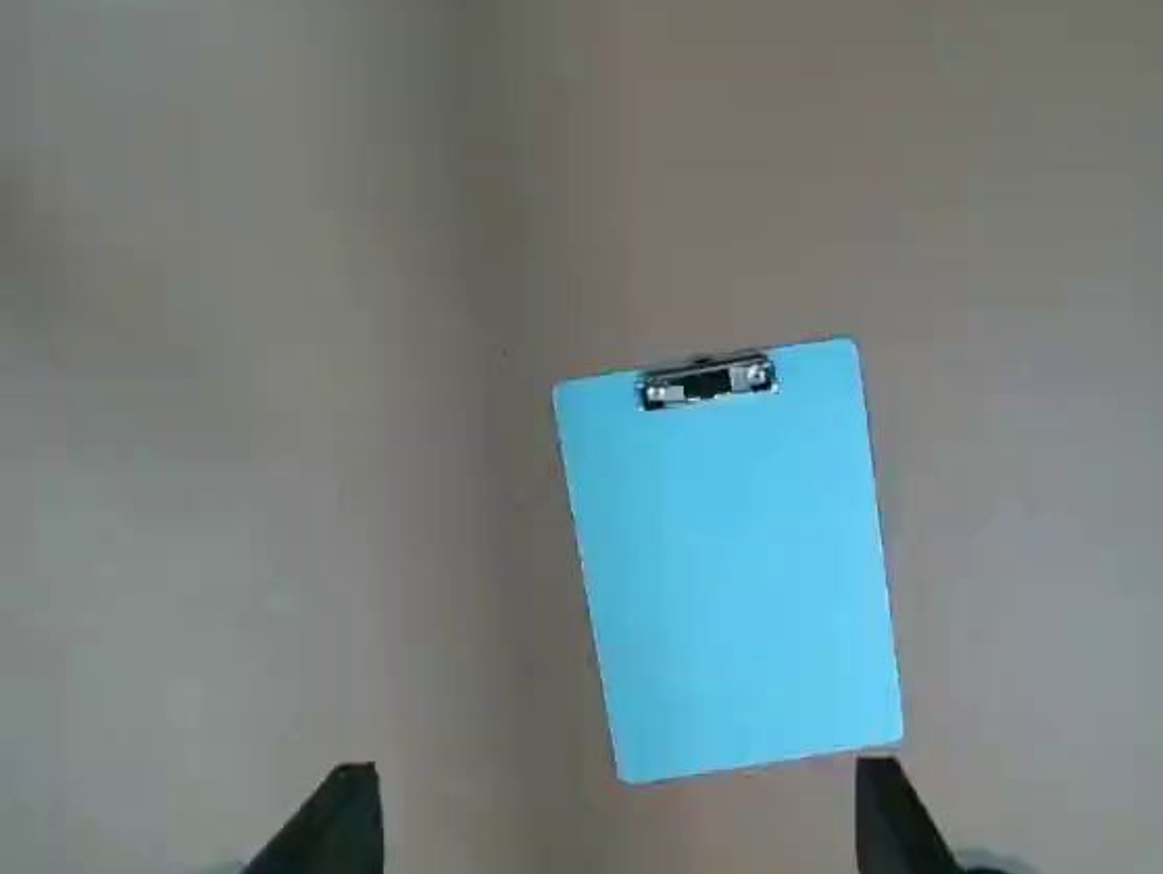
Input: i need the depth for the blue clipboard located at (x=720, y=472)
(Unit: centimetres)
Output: Approx. 59.1 centimetres
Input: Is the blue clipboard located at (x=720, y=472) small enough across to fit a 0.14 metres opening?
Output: No
